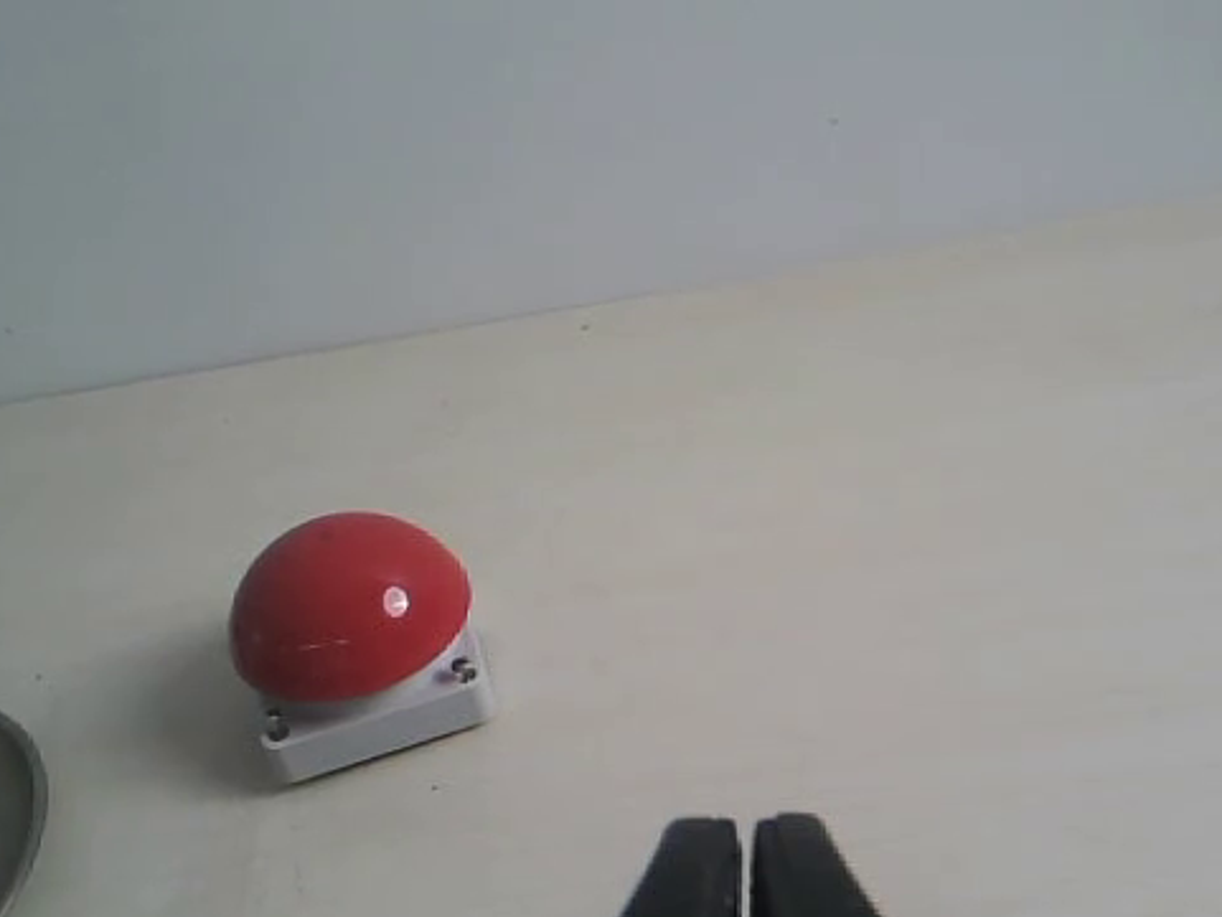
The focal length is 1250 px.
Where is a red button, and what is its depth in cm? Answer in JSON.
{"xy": [356, 598], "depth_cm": 44.6}
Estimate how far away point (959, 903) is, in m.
0.396
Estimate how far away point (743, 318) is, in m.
0.673
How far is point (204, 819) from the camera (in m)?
0.467
